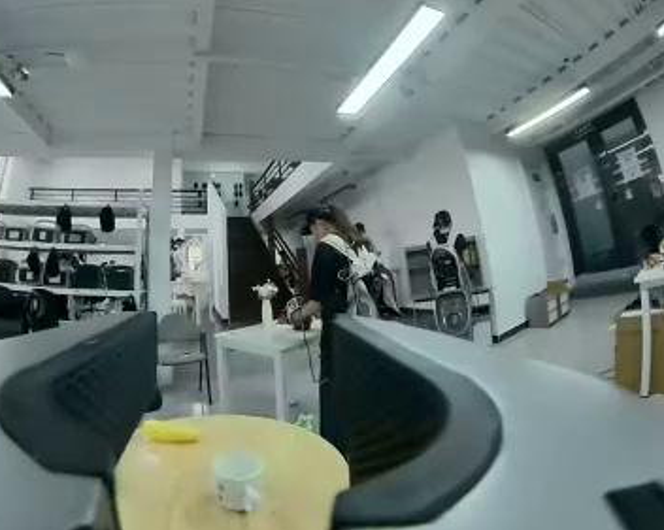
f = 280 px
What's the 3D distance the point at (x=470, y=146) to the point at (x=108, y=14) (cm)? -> 458.4 cm.
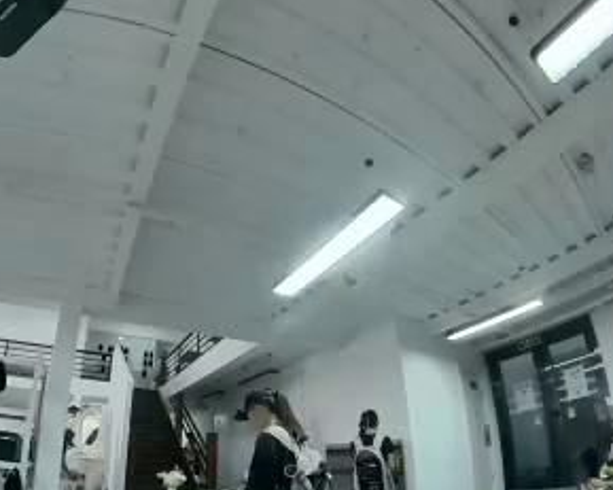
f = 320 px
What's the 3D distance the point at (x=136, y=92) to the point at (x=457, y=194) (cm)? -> 235.5 cm.
